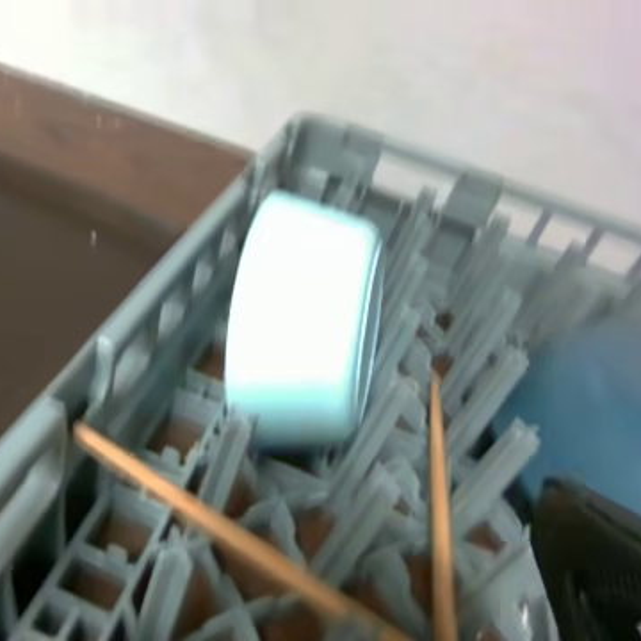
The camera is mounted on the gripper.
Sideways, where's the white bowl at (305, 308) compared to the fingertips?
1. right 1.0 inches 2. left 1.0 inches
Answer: 1. right 1.0 inches
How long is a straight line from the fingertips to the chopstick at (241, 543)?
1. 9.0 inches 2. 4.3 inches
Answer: 2. 4.3 inches
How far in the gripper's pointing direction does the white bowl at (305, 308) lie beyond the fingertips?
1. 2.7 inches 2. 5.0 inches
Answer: 2. 5.0 inches
